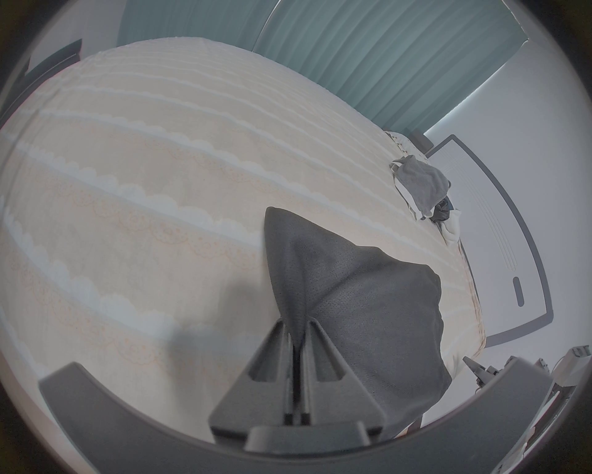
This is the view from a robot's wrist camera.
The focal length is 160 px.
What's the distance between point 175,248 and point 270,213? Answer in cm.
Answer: Approx. 7.8 cm.
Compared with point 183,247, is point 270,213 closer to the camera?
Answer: Nope.
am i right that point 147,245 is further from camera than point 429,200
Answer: Nope.
